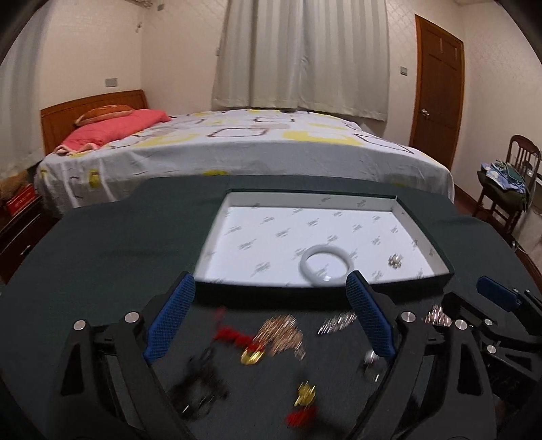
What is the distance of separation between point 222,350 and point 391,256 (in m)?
0.254

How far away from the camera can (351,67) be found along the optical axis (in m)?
1.403

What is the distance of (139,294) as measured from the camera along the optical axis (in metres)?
0.203

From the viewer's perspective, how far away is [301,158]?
56.5 cm

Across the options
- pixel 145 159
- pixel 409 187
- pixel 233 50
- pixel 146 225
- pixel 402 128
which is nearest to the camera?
pixel 146 225

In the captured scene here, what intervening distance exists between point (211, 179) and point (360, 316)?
0.520 m

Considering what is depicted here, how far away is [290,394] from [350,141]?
0.647 m

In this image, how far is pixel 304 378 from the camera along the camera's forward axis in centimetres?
14.0

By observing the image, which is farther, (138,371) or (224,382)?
(224,382)

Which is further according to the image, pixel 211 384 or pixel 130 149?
pixel 130 149

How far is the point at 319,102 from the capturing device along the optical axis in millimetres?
1629

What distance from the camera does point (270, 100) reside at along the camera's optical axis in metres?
1.654

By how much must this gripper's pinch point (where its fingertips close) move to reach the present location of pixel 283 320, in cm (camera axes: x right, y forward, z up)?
(1.2, 5.9, -6.5)

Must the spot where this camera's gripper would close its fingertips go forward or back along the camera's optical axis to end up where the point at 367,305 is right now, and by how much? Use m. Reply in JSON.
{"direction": "back", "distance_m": 0.049}

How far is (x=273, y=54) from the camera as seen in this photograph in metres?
1.413

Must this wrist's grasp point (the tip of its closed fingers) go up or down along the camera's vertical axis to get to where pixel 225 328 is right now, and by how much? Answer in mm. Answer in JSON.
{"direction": "down", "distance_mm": 70}

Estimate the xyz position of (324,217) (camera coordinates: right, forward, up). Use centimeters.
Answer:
(9.1, 35.1, 0.3)

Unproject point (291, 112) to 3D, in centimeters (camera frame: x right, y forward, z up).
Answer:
(17.9, 168.9, 94.7)

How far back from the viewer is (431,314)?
171 millimetres

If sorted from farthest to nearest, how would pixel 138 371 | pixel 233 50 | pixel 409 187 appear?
1. pixel 233 50
2. pixel 409 187
3. pixel 138 371

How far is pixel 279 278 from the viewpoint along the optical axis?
0.240 m

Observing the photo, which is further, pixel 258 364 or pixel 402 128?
pixel 402 128

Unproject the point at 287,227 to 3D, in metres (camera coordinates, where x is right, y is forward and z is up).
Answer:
(0.025, 0.326, -0.014)

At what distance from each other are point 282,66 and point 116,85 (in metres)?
1.570

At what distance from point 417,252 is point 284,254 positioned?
0.215 meters

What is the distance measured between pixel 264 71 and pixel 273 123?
97.7 cm

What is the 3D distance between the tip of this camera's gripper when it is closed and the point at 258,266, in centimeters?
12.8
